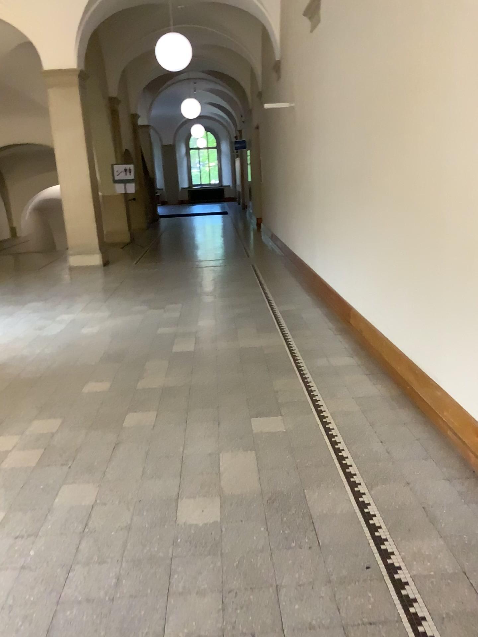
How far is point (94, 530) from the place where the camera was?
2.32 metres

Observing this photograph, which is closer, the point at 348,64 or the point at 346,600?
the point at 346,600

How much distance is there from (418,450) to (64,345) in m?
3.29

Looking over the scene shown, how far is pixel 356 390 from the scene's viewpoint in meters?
3.65

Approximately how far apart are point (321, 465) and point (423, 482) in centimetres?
50

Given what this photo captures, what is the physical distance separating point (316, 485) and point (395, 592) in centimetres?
71

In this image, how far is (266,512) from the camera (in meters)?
2.38

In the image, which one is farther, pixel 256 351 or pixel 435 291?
pixel 256 351

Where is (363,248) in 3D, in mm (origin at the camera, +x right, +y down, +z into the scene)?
(1074, -536, 4555)

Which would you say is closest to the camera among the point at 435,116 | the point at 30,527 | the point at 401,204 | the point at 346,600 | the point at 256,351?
the point at 346,600

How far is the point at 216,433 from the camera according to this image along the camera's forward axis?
3.15 meters

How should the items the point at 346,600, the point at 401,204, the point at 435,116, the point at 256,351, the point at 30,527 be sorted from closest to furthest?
the point at 346,600 < the point at 30,527 < the point at 435,116 < the point at 401,204 < the point at 256,351

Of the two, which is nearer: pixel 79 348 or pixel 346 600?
pixel 346 600

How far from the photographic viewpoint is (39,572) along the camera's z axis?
2082 millimetres

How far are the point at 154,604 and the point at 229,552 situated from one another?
366mm

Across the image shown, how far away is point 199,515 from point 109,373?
6.67ft

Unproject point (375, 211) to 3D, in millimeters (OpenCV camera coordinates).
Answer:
(1074, -778, 4145)

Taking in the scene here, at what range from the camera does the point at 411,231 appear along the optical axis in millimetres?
3451

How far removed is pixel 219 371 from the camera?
164 inches

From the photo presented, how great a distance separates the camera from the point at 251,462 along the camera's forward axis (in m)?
2.80

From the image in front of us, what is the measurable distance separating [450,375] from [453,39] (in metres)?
1.77

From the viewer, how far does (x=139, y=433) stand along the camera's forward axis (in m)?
3.19

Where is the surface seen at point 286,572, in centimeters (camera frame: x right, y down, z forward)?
(18, 99, 202)
